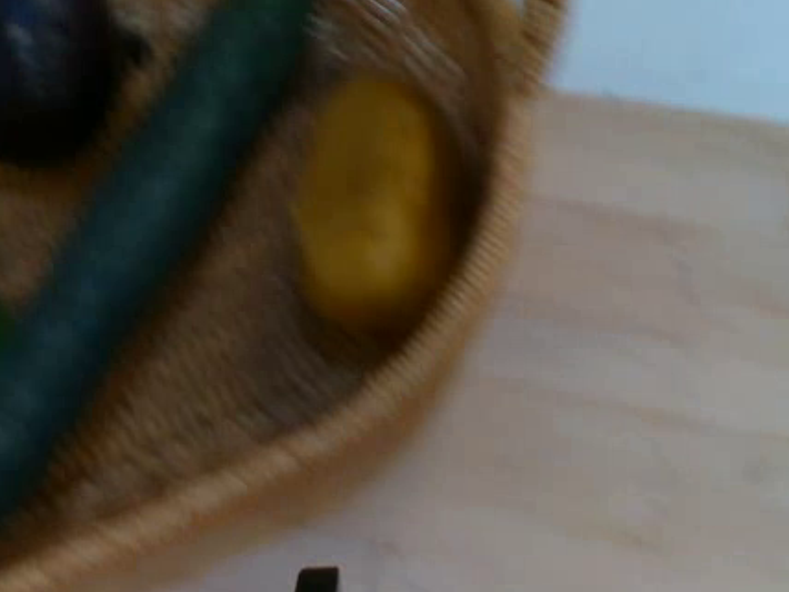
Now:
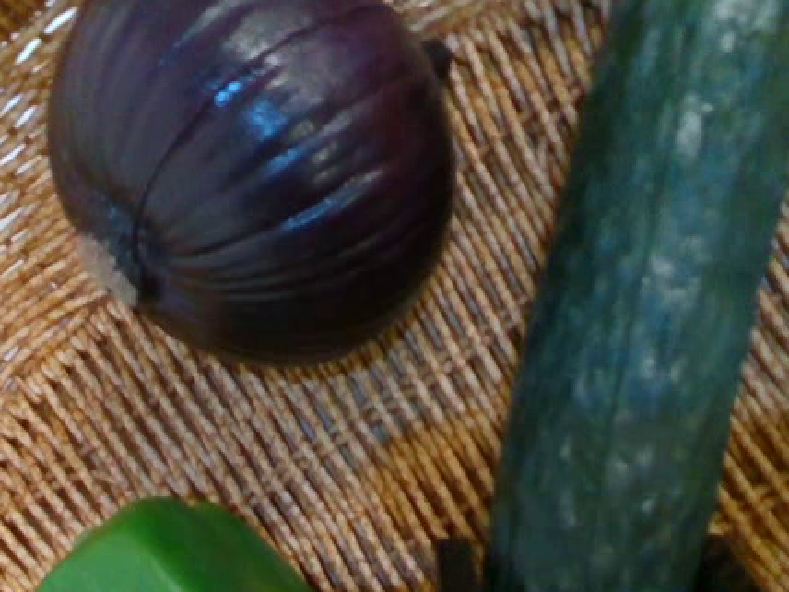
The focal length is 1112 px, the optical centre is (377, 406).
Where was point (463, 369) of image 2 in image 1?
hidden
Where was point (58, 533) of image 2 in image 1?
out of view
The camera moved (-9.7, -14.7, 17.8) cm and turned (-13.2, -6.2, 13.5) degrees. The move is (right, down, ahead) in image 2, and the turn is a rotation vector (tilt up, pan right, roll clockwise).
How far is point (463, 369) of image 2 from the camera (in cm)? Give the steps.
Same point in image 1: hidden, so can't triangulate
Depth ≈ 24.3 cm
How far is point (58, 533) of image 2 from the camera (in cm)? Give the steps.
Same point in image 1: out of view, so can't triangulate
Depth ≈ 27.1 cm
